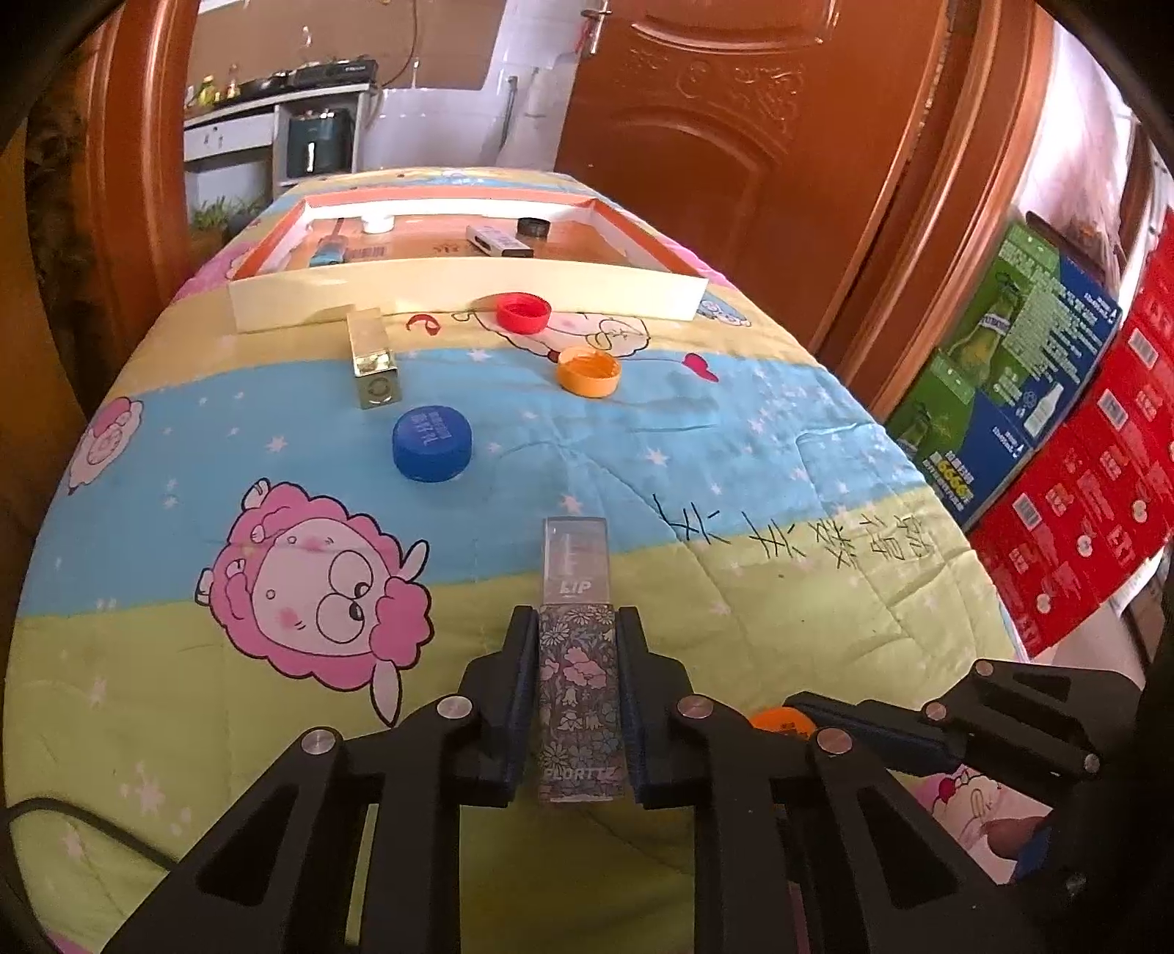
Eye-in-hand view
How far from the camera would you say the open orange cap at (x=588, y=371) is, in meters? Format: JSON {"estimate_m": 0.208}
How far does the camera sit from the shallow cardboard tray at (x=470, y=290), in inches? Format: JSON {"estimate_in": 9.1}
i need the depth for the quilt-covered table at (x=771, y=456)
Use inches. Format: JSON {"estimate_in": 8.3}
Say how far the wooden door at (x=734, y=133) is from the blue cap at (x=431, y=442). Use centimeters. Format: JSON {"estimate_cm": 81.2}
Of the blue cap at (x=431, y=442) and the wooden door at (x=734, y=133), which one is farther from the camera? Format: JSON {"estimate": "wooden door"}
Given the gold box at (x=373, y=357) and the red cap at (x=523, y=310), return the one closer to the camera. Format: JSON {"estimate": "gold box"}
